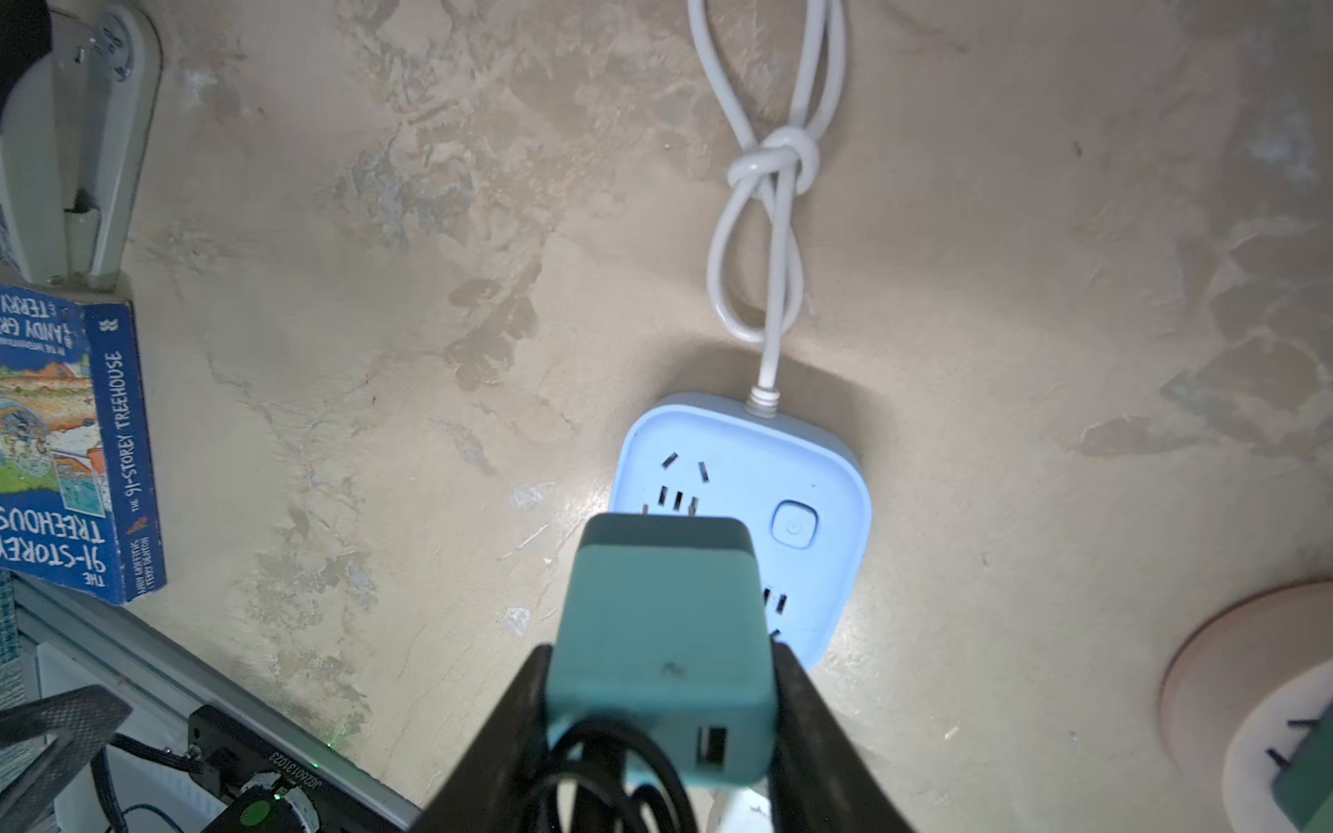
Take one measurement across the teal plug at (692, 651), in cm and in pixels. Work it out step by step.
Actual span ≈ 3.8 cm
Opposite edges: (555, 646), (771, 654)
Span in the image = sqrt((771 - 555)^2 + (654 - 646)^2) = 216 px
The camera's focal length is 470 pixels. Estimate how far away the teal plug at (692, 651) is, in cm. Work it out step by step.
Distance from the camera = focal length * actual span / span in the image = 470 * 3.8 / 216 = 8.3 cm
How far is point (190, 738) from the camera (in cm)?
35.9
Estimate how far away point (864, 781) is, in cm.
6.2
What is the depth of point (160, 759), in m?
0.344
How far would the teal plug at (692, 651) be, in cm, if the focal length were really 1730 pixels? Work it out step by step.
Distance from the camera = focal length * actual span / span in the image = 1730 * 3.8 / 216 = 30.4 cm
